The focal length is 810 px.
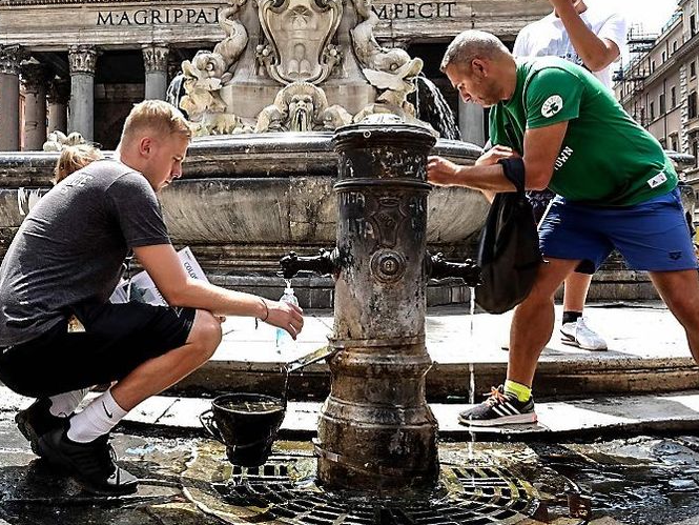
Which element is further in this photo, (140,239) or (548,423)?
(548,423)

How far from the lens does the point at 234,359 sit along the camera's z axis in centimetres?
352

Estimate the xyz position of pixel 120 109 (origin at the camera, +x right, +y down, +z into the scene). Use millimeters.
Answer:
(-13693, -9113, 47674)

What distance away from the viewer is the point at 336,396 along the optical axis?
267 cm

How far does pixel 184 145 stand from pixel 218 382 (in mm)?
1255

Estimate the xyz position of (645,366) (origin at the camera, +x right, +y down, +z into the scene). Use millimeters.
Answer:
(1315, 461, 3743)

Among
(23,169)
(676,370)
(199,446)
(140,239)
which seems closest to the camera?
(140,239)

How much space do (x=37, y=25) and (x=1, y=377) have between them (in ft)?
134

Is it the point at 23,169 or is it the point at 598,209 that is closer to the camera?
the point at 598,209

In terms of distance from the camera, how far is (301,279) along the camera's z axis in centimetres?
591

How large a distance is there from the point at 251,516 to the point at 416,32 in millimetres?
36967

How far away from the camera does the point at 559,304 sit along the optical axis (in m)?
6.82

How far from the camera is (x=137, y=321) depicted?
8.00 feet

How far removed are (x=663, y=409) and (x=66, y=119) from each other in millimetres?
48871

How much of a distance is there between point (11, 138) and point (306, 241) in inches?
1505

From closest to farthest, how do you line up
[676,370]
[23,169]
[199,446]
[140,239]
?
1. [140,239]
2. [199,446]
3. [676,370]
4. [23,169]

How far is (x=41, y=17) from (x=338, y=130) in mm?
40740

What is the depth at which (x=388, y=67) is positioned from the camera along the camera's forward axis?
7483 mm

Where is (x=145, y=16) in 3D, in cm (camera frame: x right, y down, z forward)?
(-989, -1194, 3863)

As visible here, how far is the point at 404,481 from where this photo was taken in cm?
253

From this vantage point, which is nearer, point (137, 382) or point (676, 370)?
point (137, 382)

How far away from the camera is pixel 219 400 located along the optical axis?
8.64ft

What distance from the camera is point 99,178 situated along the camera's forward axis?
2432 mm
